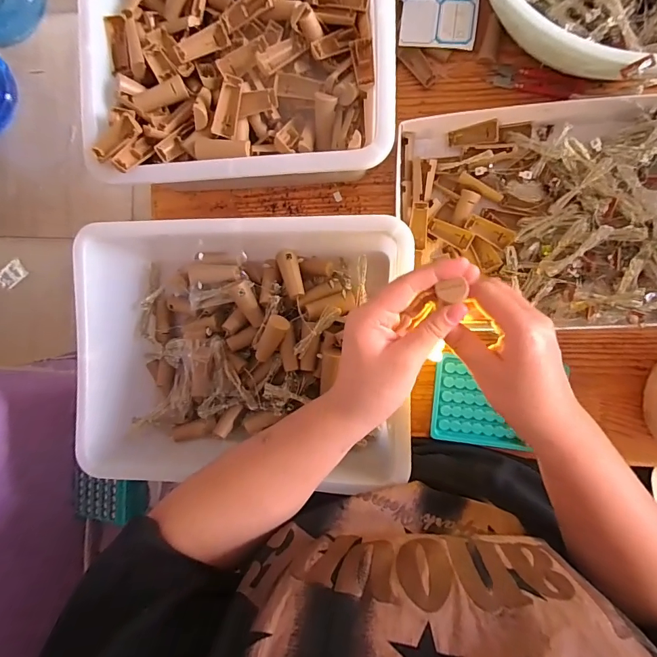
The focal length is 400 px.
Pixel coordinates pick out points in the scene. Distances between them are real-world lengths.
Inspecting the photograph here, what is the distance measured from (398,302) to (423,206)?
0.182 metres

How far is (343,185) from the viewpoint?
17.94 inches

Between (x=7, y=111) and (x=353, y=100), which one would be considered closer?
(x=353, y=100)

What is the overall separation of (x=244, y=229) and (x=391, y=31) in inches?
8.25

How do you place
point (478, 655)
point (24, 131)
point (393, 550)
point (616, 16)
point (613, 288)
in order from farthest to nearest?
1. point (24, 131)
2. point (613, 288)
3. point (616, 16)
4. point (393, 550)
5. point (478, 655)

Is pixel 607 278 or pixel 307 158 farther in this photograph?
pixel 607 278

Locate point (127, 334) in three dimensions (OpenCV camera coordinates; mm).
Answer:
(-227, 6, 450)

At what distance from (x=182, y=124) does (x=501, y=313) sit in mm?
330

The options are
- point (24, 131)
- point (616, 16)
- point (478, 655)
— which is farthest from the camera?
point (24, 131)

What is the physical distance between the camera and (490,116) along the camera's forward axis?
1.372ft

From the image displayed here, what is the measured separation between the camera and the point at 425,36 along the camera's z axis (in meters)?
0.429

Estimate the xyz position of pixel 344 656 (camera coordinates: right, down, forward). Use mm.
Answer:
(9, 179, 218)

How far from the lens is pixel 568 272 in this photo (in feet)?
1.281

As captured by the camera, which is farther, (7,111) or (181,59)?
(7,111)

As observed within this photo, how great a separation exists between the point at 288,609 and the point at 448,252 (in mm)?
352

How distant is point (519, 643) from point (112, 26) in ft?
1.924

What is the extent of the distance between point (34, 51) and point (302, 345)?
1286 mm

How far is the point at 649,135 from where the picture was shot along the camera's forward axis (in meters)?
0.376

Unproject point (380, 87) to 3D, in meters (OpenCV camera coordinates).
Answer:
(0.045, -0.207, 0.343)

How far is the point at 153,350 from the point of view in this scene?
0.473 meters

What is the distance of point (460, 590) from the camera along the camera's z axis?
9.69 inches

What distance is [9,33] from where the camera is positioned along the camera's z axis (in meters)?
1.128

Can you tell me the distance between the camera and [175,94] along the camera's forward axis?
1.235 ft
